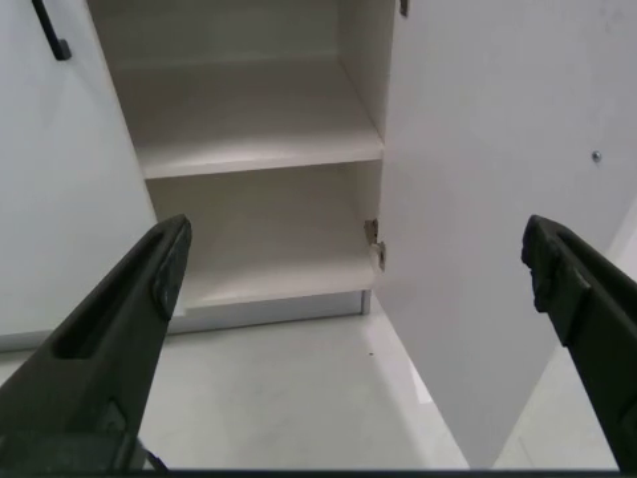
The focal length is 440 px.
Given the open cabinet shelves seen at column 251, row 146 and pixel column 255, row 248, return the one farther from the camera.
pixel column 255, row 248
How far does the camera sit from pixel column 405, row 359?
83.0 centimetres
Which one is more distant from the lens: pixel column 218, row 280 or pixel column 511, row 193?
pixel column 218, row 280
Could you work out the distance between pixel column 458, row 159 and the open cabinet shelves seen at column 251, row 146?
34.1 centimetres
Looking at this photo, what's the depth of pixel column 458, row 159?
45.5 centimetres
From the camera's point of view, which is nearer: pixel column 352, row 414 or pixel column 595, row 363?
pixel column 595, row 363
